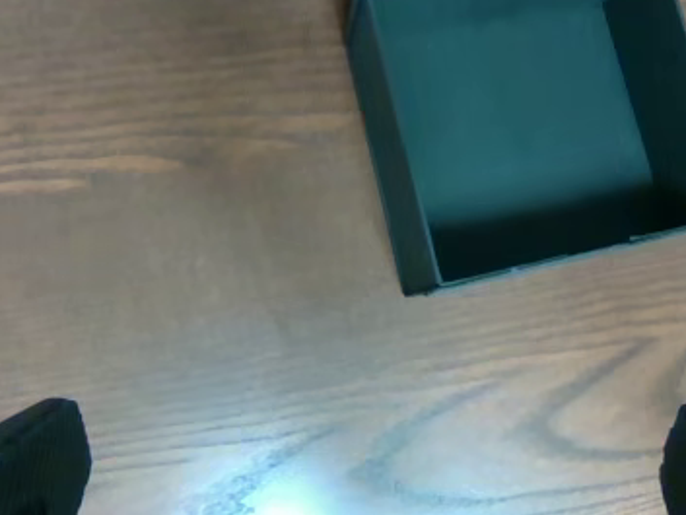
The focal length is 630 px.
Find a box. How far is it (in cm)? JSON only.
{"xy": [548, 150], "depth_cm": 44.5}
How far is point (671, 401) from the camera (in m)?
0.428
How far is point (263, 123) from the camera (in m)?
0.421
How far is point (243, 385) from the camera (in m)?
0.392
